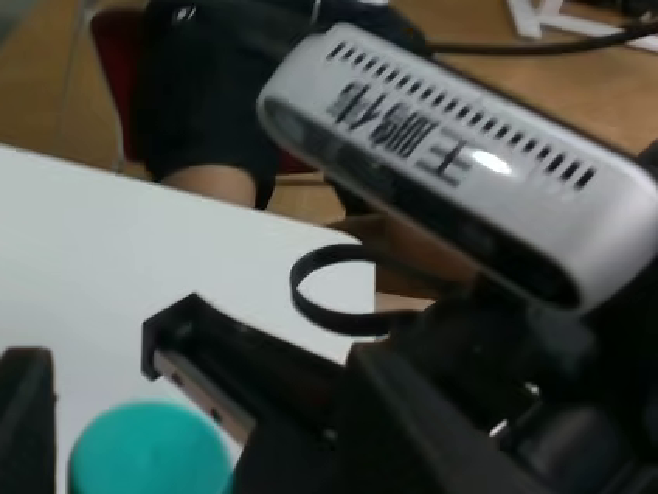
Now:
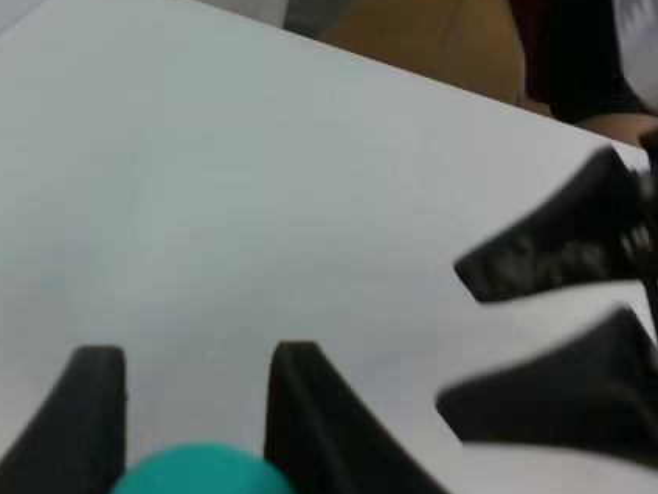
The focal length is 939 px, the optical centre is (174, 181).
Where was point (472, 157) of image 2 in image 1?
[41, 211]
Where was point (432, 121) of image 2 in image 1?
[4, 182]
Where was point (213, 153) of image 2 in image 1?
out of view
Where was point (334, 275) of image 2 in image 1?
out of view
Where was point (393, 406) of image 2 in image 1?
out of view
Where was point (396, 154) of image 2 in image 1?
out of view
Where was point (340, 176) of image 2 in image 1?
out of view
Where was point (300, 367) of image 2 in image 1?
on the gripper
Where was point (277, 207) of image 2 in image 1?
out of view
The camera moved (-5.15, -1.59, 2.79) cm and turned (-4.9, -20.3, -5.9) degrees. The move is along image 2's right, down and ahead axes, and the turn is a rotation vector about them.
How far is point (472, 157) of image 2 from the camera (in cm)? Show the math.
Same point in image 1: (41, 211)
Lens distortion: small
Without the rotation = (41, 211) rotated by (4.9, 20.3, 5.9) degrees = (379, 133)
Shift in x = 379 - 472 = -93 px
Pixels from centre = 379 - 174 = 205 px
Depth = (focal length · move right - pixels from centre · move ahead) / shift = (939 · (-5.15) - 205 · 2.79) / (-93) = (-4835.85 - 571.95) / (-93) = -5407.8 / (-93) = 58.1 cm
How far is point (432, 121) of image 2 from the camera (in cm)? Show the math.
Same point in image 1: (4, 182)
Lens distortion: small
Without the rotation = (4, 182) rotated by (4.9, 20.3, 5.9) degrees = (345, 101)
Shift in x = 345 - 432 = -87 px
Pixels from centre = 345 - 174 = 171 px
Depth = (focal length · move right - pixels from centre · move ahead) / shift = (939 · (-5.15) - 171 · 2.79) / (-87) = (-4835.85 - 477.09) / (-87) = -5312.94 / (-87) = 61.1 cm
